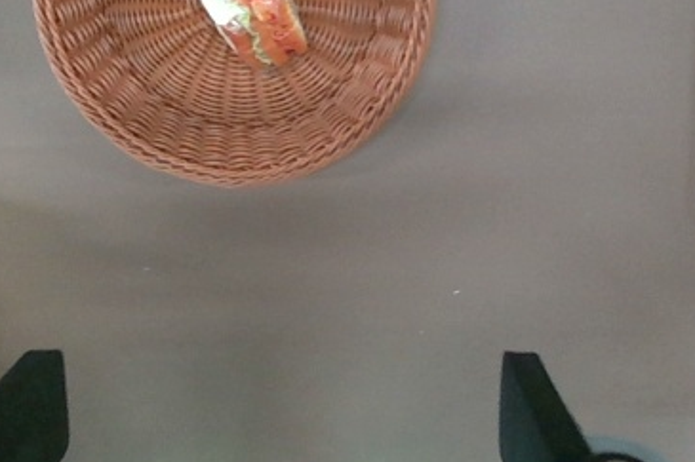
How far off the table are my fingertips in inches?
18.0
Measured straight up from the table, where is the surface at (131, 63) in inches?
0.6
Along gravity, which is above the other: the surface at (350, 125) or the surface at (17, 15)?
surface at (350, 125)
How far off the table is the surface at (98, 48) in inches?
1.2
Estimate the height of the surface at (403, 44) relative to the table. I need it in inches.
1.9
